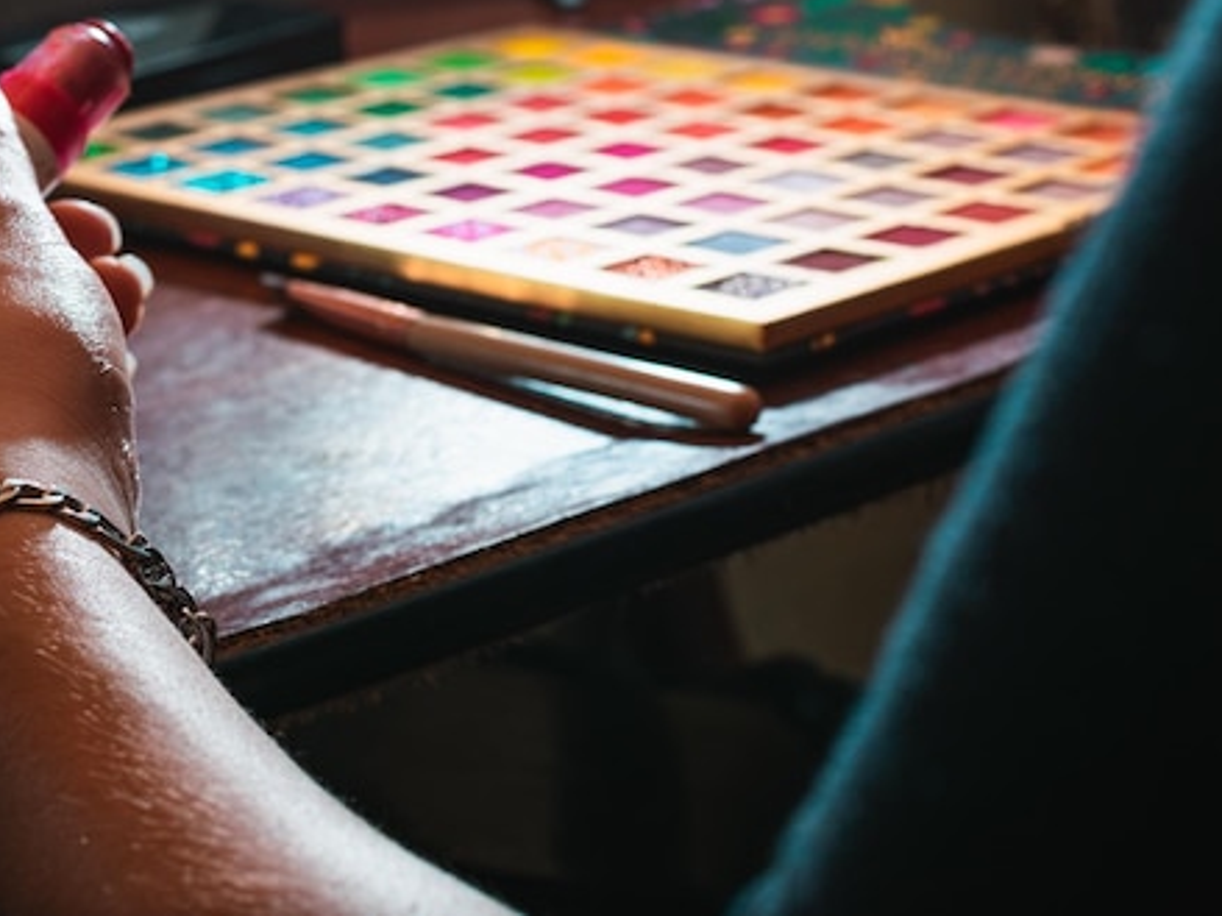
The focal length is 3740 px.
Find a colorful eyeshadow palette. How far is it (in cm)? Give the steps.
Pixel: (619, 187)
Opposite edges: (76, 171), (1103, 204)
Size in the image = √((1103 - 76)² + (204 - 171)²) = 1028 px
Physical size ≈ 27.0 cm
Depth = focal length × physical size / size in the image = 3740 × 27.0 / 1028 = 98.2 cm
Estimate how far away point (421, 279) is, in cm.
91.7
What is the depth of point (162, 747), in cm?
64.7
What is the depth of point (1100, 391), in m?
0.50
